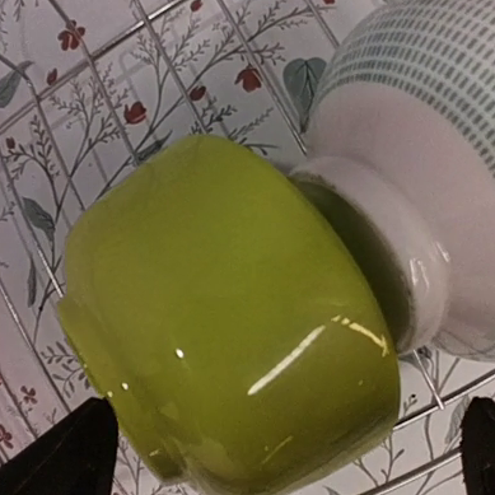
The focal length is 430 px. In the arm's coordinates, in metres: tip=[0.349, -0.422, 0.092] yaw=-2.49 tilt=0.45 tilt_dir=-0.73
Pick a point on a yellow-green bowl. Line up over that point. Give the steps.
Yellow-green bowl: pixel (219, 313)
Going straight down, the gripper lands at: (288, 426)
Offset right in the picture: about -0.012 m
Offset up in the picture: about 0.032 m
Picture right, in the arm's axes = (cos(yaw), sin(yaw)) = (cos(-2.49), sin(-2.49)) = (-0.795, -0.606)
Picture up, in the arm's axes = (-sin(yaw), cos(yaw)) = (0.606, -0.795)
Move = offset right * picture right + offset up * picture up = -0.012 * (-0.795, -0.606) + 0.032 * (0.606, -0.795) = (0.029, -0.018) m
Target = tip + move = (0.349, -0.422) + (0.029, -0.018) = (0.378, -0.440) m
Length of the move = sqrt(0.029^2 + (-0.018)^2) = 0.034 m
Already lined up (within 0.02 m)? 0.034 >= 0.02, so no
